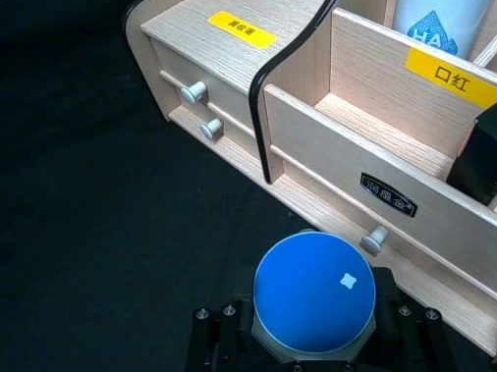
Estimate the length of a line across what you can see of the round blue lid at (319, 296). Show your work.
Physical size ≈ 4.7 cm
Endpoints: (252, 296), (375, 296)
Size in the image = 375 - 252 = 123 px
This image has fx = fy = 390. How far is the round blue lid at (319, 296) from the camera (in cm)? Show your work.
Depth = focal length · physical size / size in the image = 390 · 4.7 / 123 = 14.9 cm
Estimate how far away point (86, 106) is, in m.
0.323
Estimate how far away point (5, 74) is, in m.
0.356
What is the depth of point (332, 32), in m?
0.217
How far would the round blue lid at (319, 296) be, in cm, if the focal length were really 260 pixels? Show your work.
Depth = focal length · physical size / size in the image = 260 · 4.7 / 123 = 9.9 cm
